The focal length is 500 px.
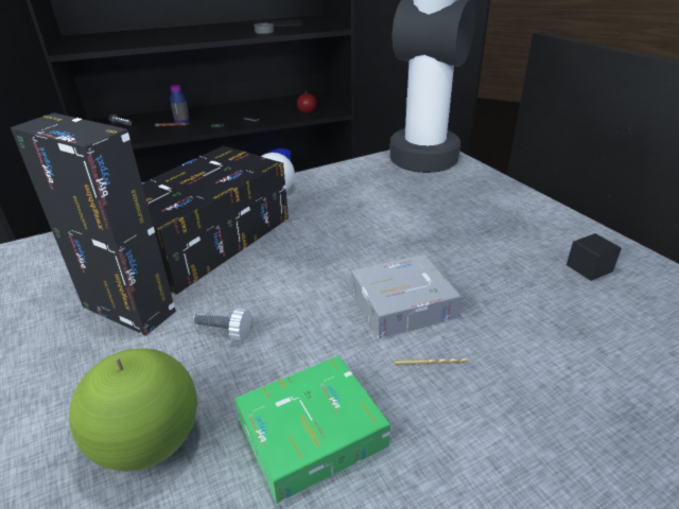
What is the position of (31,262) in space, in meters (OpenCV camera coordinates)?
(-0.349, 0.009, 0.567)

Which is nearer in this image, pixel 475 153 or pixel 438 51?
pixel 438 51

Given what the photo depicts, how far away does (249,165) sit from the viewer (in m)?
0.584

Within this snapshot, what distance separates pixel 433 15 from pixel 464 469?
1.767 ft

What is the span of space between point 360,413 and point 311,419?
0.114 feet

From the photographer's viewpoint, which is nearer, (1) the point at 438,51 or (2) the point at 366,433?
(2) the point at 366,433

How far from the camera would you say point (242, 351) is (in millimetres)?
444

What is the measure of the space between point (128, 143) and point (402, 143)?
0.444m

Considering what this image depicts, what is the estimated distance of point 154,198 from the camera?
52.1cm

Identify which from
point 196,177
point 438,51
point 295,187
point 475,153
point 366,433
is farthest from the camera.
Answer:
point 475,153

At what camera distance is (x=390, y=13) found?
4.629 feet

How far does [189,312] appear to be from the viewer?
0.490m

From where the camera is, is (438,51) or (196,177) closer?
(196,177)

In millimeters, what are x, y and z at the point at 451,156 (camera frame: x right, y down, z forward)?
(164, -144, 734)

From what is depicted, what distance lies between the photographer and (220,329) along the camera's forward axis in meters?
0.469

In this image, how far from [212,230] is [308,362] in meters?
0.185

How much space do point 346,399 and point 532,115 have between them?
73.2 centimetres

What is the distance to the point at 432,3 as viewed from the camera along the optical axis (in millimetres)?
632

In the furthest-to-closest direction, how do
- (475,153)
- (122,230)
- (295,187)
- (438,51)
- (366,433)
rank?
(475,153)
(295,187)
(438,51)
(122,230)
(366,433)

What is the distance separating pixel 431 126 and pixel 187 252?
0.400 m

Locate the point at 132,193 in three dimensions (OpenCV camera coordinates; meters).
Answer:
(-0.168, -0.049, 0.406)

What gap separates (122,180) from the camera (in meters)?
0.394

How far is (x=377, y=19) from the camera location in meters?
1.449
